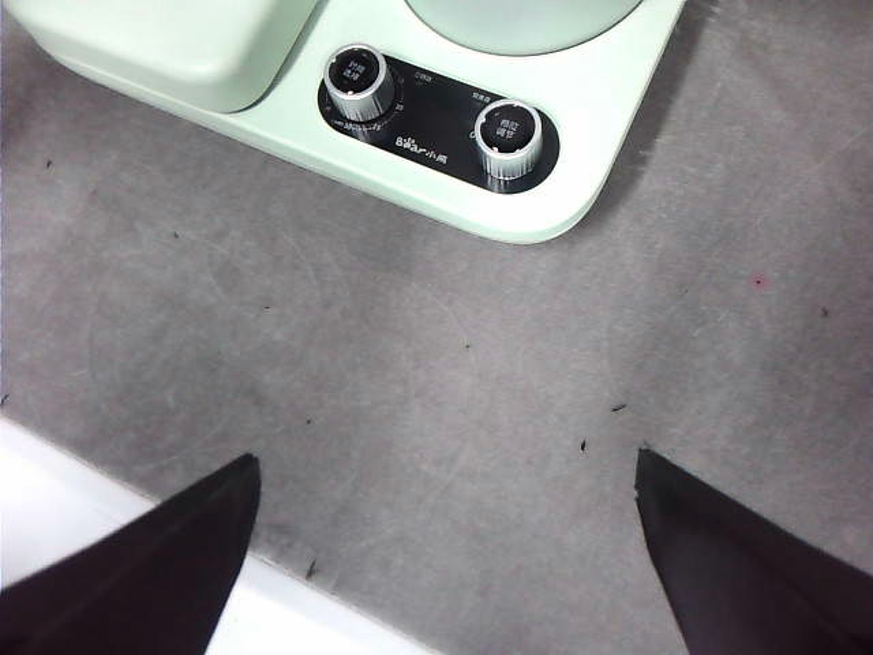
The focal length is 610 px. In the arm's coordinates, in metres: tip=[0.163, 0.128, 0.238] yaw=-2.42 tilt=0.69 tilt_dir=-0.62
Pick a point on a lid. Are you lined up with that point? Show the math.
Lid: at (208, 53)
Going straight down, the gripper lands at: (519, 499)
Gap right in the image ≈ -0.146 m
Gap up in the image ≈ 0.215 m
Image right, in the arm's axes = (cos(yaw), sin(yaw)) = (cos(-2.42), sin(-2.42)) = (-0.751, -0.661)
Image up, in the arm's axes = (-sin(yaw), cos(yaw)) = (0.661, -0.751)
Move = gap right × image right + gap up × image up = -0.146 × (-0.751, -0.661) + 0.215 × (0.661, -0.751) = (0.252, -0.065) m
Goal = tip + move = (0.163, 0.128) + (0.252, -0.065) = (0.415, 0.063) m
Length of the move = √(0.252² + (-0.065)²) = 0.260 m
Lined up (within 0.02 m)? 0.260 ≥ 0.02, so no
